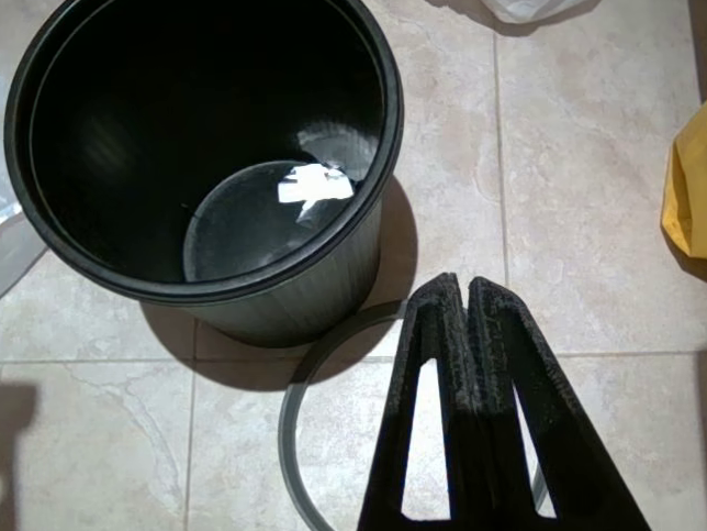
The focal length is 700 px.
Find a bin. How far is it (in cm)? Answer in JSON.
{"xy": [144, 70], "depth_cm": 54.4}
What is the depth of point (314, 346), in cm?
68.1
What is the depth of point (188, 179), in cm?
66.7
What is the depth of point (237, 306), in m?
0.470
